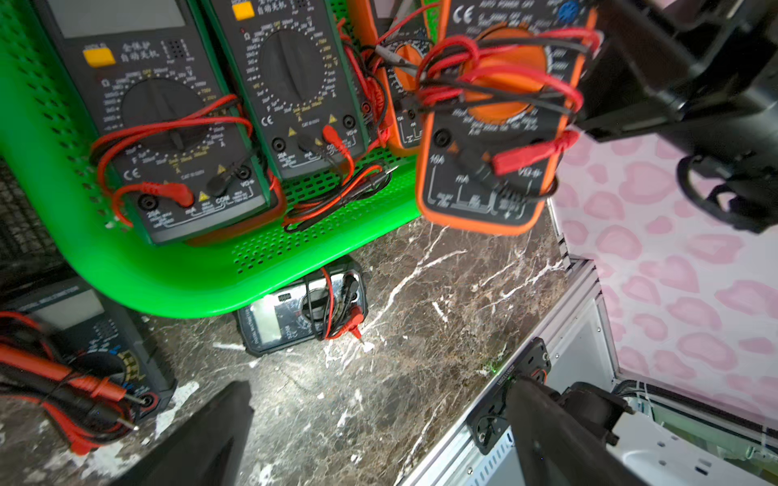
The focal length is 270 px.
**For the black multimeter seen at [93, 329], what's the left/right correction for the gripper?**
Approximately 207 mm to the left.

**is the gripper right of the broad multimeter seen at [279, 37]**
Yes

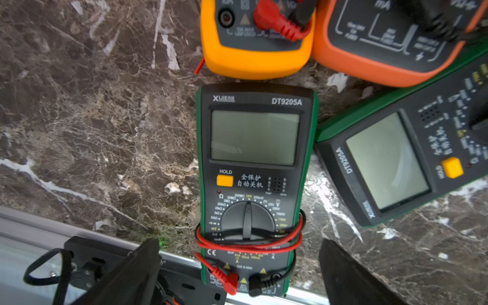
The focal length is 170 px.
**For the green multimeter seen at [256, 121], what's the left/right correction for the gripper?**
Approximately 13 mm to the right.

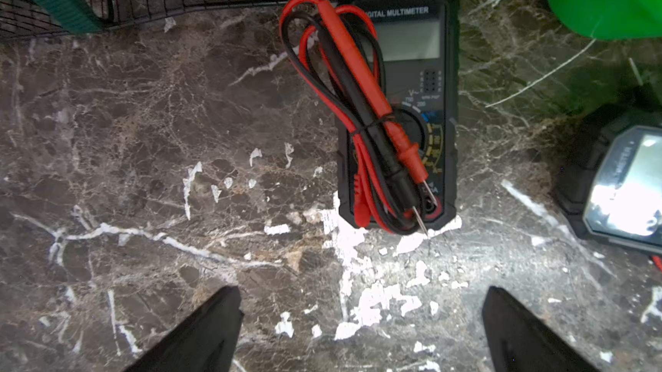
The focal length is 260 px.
**For the dark multimeter seen at [646, 190], what's the left/right correction for the gripper?**
Approximately 131 mm to the right.

